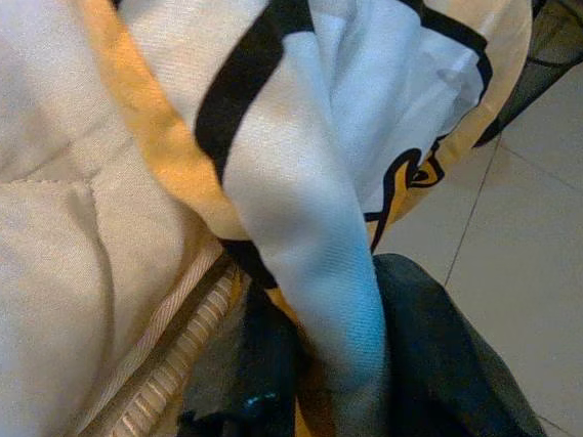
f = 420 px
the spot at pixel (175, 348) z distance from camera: 0.102m.
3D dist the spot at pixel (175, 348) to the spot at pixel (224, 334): 0.041m.
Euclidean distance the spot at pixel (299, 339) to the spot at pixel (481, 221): 0.843m.
